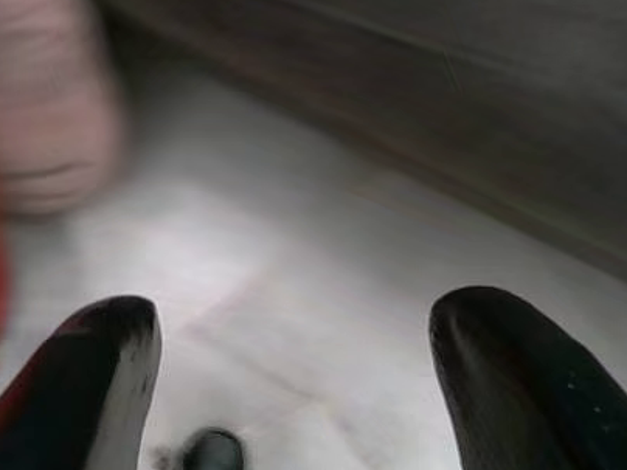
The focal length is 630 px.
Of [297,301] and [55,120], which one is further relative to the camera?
[297,301]

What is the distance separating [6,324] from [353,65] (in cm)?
47.9

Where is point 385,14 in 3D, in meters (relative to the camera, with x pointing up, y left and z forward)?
(0.102, -0.032, 0.298)

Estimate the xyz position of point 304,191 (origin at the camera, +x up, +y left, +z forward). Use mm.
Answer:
(49, 11, 721)

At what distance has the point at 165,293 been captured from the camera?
0.651m

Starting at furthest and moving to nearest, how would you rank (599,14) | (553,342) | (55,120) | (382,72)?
1. (55,120)
2. (382,72)
3. (599,14)
4. (553,342)

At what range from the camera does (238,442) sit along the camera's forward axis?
2.015 ft

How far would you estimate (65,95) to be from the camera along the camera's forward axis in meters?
0.461

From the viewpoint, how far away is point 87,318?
0.081 meters

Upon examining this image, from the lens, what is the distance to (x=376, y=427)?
2.061ft

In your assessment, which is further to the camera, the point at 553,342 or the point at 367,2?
the point at 367,2

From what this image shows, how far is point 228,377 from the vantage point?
2.067 feet

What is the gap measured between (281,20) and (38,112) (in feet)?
0.734

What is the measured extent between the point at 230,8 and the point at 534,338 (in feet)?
1.050

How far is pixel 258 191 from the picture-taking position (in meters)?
0.716

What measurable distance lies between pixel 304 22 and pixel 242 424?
0.422 meters

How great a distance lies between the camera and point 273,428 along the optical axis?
62.2 cm

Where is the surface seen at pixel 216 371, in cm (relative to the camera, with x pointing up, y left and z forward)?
(-13.9, 10.0, 63.1)

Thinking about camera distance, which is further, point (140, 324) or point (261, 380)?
point (261, 380)

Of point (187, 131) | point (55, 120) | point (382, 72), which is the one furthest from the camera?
point (187, 131)

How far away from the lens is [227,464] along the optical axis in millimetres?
590

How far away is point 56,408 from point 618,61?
0.280m

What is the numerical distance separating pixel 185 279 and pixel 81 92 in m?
0.247
